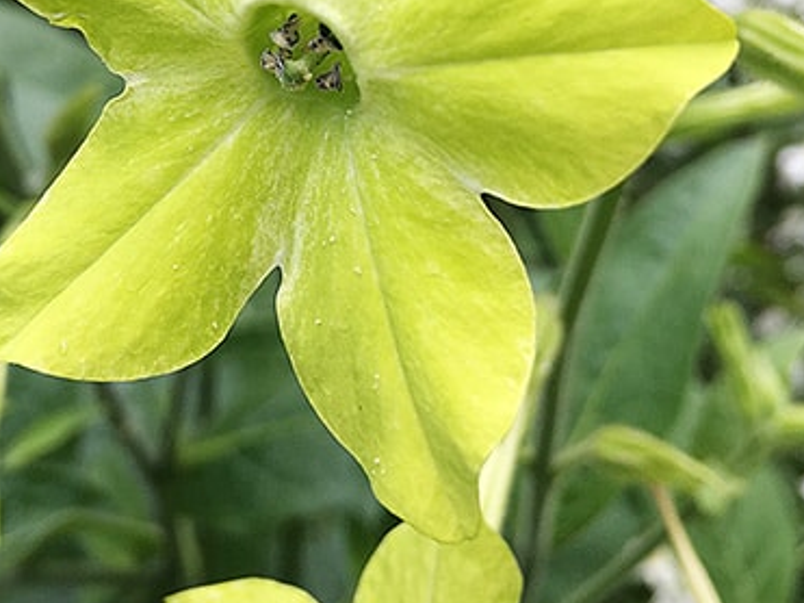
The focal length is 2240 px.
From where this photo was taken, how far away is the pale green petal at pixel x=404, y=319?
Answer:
It's about 5.6 inches away.
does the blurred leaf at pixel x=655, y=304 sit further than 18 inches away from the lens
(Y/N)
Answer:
N.
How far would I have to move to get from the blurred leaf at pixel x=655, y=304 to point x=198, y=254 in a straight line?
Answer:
4.1 inches or so.
